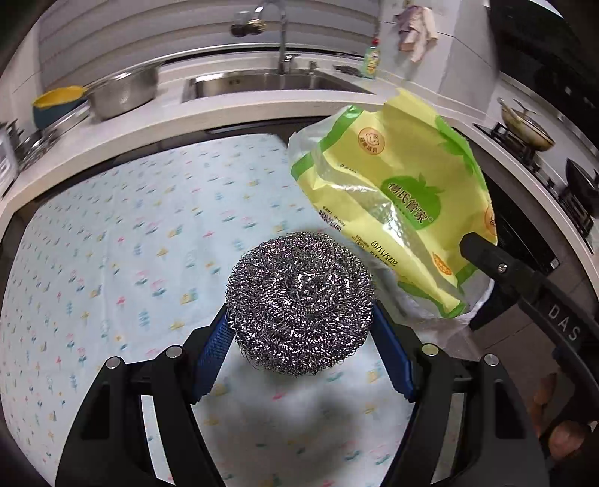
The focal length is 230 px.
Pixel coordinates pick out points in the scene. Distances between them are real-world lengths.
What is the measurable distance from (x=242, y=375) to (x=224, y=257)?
0.419 feet

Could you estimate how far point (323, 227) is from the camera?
28.5 cm

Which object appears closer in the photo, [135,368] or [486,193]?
[135,368]

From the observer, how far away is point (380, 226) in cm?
13.1

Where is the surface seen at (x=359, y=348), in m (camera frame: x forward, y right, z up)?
(0.194, 0.055, -0.097)

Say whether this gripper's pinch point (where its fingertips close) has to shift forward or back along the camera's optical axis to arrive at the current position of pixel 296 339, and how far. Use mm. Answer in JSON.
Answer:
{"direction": "back", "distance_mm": 45}

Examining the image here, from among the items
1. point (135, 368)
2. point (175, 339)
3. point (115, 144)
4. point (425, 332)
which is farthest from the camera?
point (115, 144)

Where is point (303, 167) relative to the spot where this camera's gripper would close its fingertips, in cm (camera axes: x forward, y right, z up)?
(0.8, 0.2, 8.2)

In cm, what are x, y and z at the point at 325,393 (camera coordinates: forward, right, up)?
(16.6, 2.1, -12.7)

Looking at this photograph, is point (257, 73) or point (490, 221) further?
point (257, 73)

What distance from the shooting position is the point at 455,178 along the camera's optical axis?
0.119 meters

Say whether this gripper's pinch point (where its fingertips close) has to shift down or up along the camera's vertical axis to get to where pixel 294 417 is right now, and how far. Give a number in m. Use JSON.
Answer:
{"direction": "down", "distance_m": 0.108}

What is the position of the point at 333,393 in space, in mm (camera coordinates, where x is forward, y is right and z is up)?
(166, 28, -128)

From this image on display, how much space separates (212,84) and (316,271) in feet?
3.045

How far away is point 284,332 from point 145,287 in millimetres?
207

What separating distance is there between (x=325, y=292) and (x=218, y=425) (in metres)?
0.157

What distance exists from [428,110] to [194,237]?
26.8 cm

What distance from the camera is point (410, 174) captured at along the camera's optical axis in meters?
0.133

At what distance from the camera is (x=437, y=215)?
136 mm

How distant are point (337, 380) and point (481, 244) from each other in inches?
6.15

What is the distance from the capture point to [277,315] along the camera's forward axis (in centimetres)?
9.0

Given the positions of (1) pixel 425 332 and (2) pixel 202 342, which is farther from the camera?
(1) pixel 425 332

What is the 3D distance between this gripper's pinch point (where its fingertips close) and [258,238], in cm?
15.0

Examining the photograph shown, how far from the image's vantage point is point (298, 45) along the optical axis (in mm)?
783

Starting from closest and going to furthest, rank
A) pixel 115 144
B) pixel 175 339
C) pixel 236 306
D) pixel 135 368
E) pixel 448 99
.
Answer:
1. pixel 135 368
2. pixel 236 306
3. pixel 175 339
4. pixel 115 144
5. pixel 448 99

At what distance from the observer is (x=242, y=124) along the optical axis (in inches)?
17.25

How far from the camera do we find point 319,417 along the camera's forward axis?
0.495 feet
